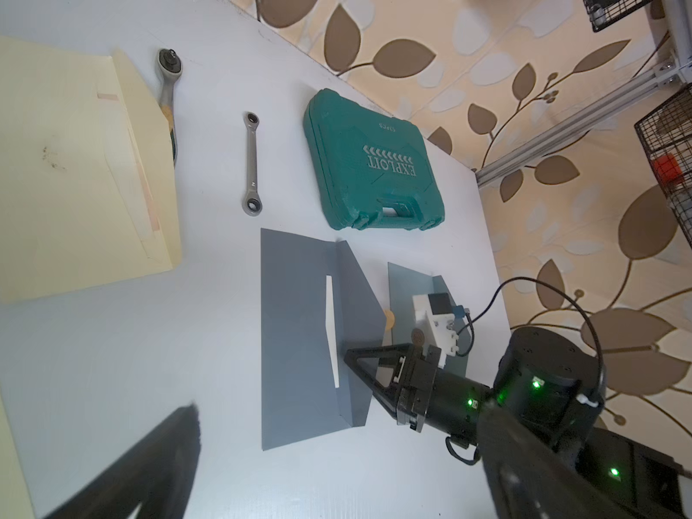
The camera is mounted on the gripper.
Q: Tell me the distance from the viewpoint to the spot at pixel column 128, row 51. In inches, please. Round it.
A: 12
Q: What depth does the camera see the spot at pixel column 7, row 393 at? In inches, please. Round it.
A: 8
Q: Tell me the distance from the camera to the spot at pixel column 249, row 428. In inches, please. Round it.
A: 11
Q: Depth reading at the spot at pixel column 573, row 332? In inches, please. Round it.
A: 25
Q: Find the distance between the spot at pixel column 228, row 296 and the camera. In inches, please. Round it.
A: 12
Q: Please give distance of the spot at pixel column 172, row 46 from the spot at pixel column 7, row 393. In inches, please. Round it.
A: 14
